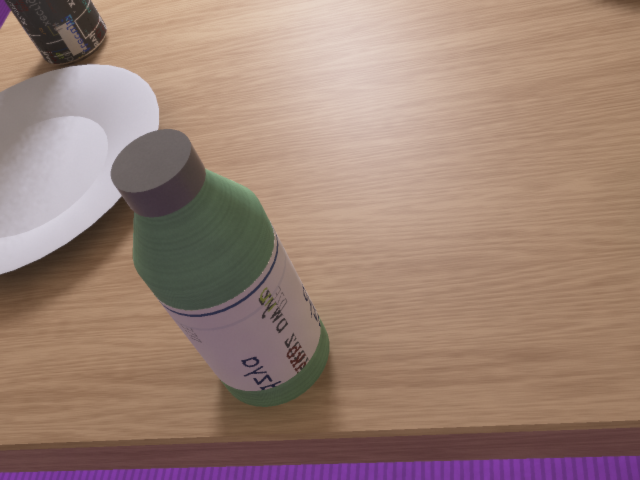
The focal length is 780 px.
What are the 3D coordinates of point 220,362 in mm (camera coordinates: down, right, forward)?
(51, -41, 322)

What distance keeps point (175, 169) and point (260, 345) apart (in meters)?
0.09

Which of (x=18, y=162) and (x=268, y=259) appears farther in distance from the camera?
(x=18, y=162)

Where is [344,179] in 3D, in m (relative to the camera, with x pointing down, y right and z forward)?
(-0.033, 0.013, 0.424)

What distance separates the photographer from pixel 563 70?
42.8 centimetres

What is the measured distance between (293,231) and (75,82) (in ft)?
0.76

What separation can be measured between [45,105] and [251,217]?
0.32m

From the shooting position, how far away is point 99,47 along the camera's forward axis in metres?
0.59

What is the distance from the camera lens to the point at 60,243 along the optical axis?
0.43m

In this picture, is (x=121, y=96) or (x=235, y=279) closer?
(x=235, y=279)

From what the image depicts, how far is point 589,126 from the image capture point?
0.40m

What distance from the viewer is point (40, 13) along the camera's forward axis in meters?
0.55

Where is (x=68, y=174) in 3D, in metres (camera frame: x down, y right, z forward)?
(-0.041, -0.159, 0.492)

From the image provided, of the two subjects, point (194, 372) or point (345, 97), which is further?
point (345, 97)

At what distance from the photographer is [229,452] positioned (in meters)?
0.35

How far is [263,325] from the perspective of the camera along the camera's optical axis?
0.31 m

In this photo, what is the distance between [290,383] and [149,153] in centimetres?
12.3

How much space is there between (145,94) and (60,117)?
0.07 m

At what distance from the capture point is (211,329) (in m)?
0.30

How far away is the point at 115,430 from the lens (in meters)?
0.36

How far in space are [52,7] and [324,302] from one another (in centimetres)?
32.0

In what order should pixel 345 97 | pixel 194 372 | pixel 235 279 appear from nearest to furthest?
pixel 235 279 < pixel 194 372 < pixel 345 97

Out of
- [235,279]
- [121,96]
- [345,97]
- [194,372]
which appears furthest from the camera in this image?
[121,96]
